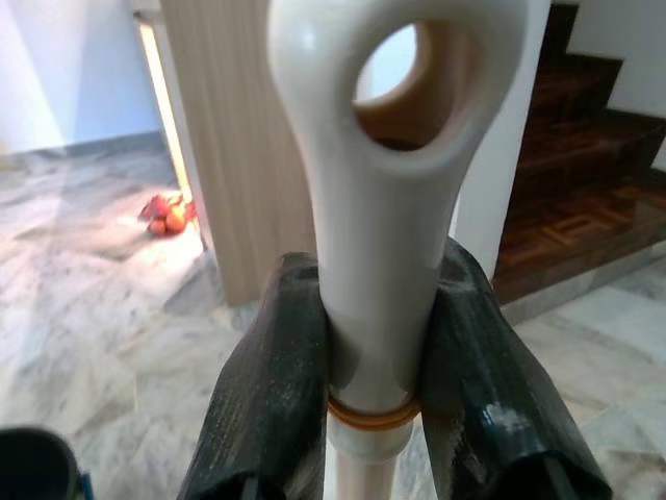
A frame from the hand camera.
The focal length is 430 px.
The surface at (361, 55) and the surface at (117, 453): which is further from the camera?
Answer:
Probably the surface at (117, 453).
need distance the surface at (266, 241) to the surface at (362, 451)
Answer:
Best guess: 115.8 centimetres.
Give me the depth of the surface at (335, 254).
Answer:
The depth is 6.7 centimetres.
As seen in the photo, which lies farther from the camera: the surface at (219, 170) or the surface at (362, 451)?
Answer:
Probably the surface at (219, 170).
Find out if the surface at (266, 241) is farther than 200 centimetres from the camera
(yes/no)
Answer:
no
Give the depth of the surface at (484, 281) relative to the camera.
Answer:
The depth is 7.8 centimetres.
